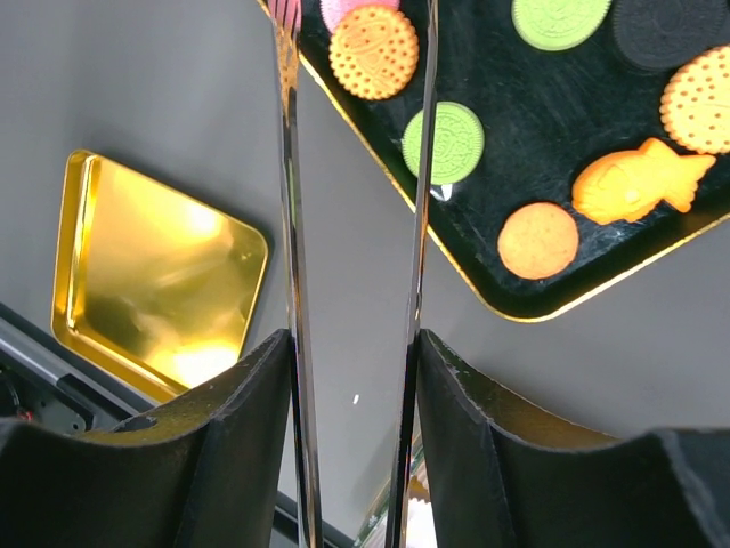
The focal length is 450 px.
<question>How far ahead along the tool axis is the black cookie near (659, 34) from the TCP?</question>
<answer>About 13.7 centimetres</answer>
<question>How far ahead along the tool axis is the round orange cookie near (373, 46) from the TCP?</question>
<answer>About 16.9 centimetres</answer>
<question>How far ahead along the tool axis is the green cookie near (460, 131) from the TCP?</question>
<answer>About 13.9 centimetres</answer>
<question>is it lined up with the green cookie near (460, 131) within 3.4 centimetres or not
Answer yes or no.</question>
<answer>No</answer>
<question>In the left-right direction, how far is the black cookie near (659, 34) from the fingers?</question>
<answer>Right: 14.1 centimetres</answer>
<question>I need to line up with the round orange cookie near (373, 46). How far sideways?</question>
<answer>Right: 0.9 centimetres</answer>
